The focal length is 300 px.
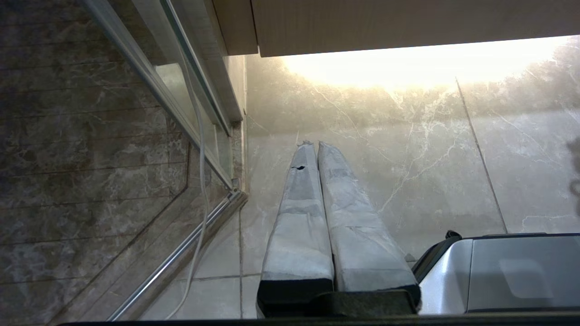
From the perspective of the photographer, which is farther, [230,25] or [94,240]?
[94,240]

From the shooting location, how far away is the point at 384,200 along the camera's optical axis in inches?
26.26

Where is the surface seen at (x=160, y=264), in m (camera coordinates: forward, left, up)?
(0.577, 0.259, -0.191)

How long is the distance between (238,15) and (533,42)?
2.644 feet

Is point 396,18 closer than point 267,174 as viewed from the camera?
Yes

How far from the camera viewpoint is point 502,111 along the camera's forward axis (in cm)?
74.1

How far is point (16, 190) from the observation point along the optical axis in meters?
0.648

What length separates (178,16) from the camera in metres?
0.379

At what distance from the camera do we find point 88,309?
21.91 inches

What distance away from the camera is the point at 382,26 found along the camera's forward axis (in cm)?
51.5

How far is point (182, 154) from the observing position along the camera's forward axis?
68.3 cm

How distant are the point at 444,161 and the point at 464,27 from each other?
0.979 feet

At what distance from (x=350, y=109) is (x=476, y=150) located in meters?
0.320

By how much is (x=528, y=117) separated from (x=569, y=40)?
26.3 centimetres

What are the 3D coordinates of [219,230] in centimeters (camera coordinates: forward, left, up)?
(63.2, 15.6, -13.5)

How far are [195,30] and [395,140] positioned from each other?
513 mm

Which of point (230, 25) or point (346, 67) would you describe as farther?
point (346, 67)

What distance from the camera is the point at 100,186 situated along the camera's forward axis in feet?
2.114

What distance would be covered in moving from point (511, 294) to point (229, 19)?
0.573 meters

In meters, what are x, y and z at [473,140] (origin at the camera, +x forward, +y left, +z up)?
(0.715, -0.451, 0.070)

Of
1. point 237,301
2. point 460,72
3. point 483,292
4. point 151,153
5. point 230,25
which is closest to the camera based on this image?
point 483,292

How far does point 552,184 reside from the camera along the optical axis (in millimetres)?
669

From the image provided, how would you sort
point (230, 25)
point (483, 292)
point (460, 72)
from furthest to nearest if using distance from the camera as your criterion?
point (460, 72) → point (230, 25) → point (483, 292)
